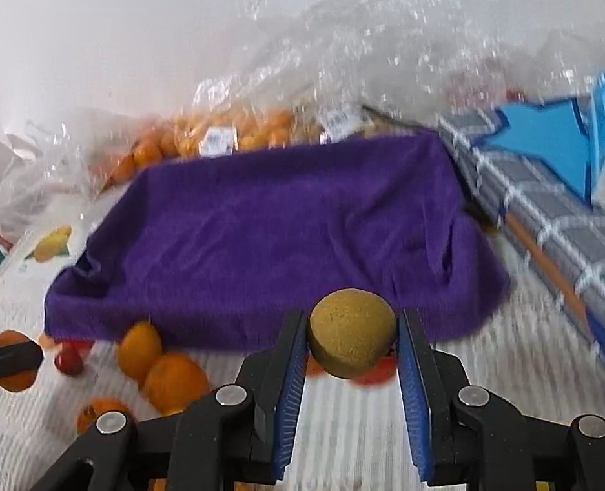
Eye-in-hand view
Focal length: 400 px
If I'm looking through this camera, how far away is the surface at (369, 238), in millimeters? Looks like 308 millimeters.
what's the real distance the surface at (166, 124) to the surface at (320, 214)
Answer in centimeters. ~33.2 centimeters
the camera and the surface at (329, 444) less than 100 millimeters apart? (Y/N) N
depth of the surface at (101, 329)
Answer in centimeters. 28.9 centimeters from the camera.
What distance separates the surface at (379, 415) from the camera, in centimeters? 20.6 centimeters from the camera.
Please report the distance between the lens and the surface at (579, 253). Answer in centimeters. Around 19.4 centimeters.
